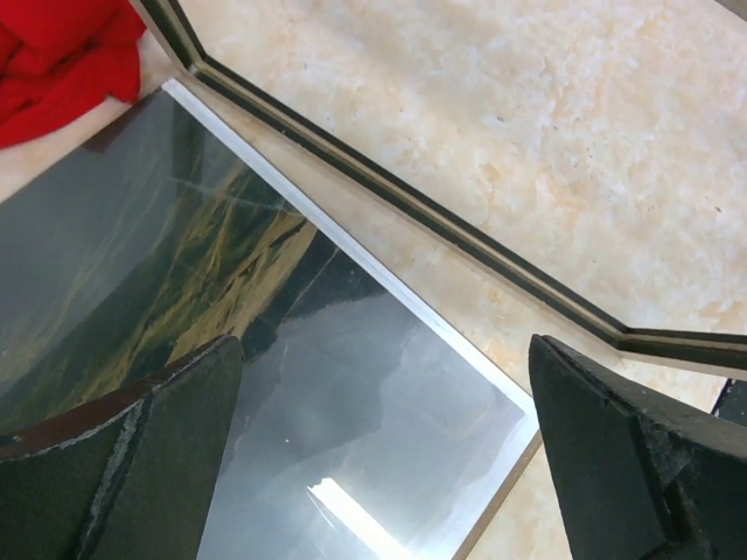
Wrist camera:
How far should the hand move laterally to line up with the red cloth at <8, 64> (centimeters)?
left by 24.7
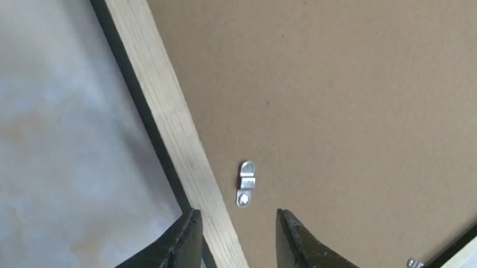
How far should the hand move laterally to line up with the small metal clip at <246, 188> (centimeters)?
right by 0.4
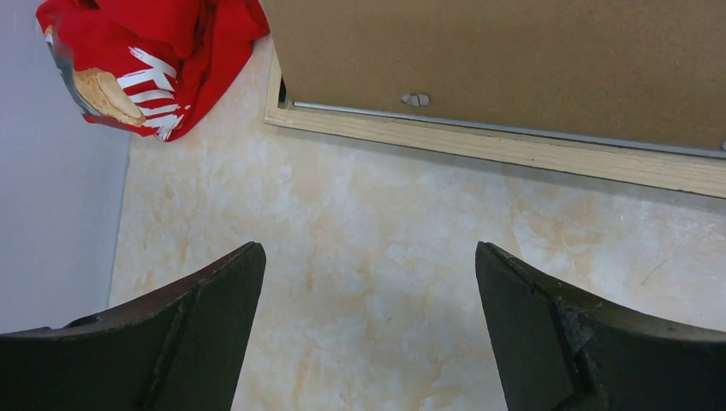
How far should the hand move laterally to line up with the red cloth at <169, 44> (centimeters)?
left by 17.9
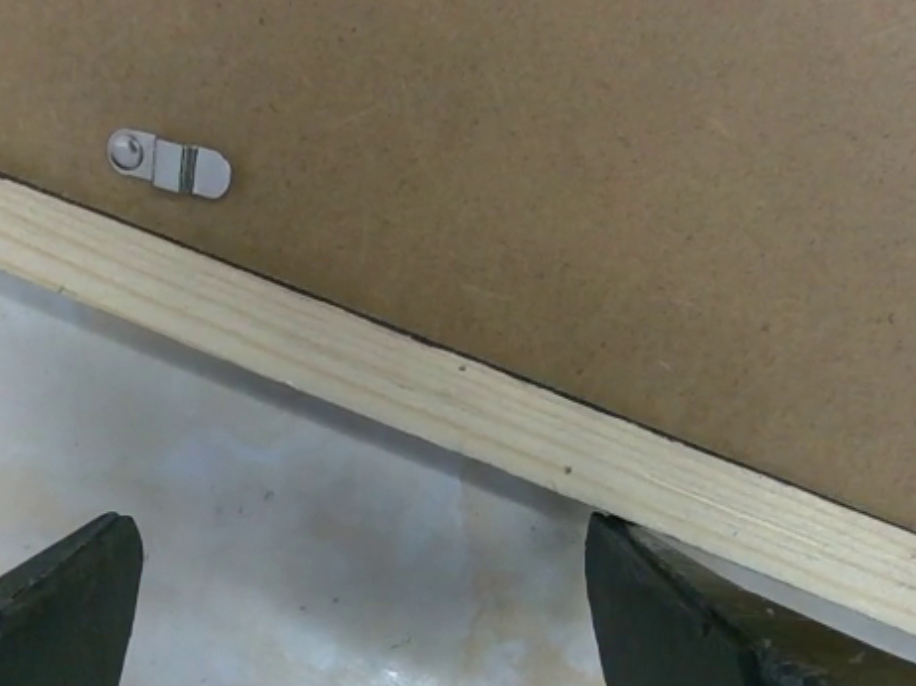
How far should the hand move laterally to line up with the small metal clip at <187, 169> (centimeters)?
left by 3.1
